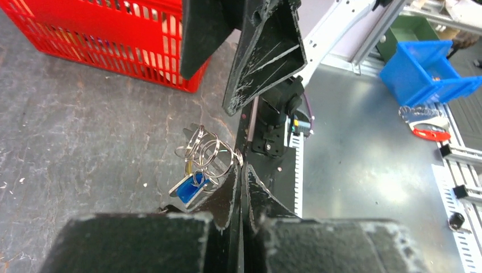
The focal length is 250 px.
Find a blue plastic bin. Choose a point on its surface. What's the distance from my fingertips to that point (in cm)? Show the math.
Where the fingertips would meet: pixel (242, 168), depth ≈ 14.9 cm
Blue plastic bin: pixel (420, 78), depth ≈ 62.4 cm
Ahead = object depth - fingertip depth = 62.4 - 14.9 = 47.5 cm
Right of the fingertips ≈ 45.4 cm
Down from the fingertips ≈ -17.0 cm
Total distance = sqrt(ahead^2 + right^2 + down^2) = sqrt(47.5^2 + 45.4^2 + (-17.0)^2) = 67.9 cm
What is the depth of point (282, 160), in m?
0.534
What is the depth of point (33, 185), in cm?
41.9
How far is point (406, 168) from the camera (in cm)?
58.6
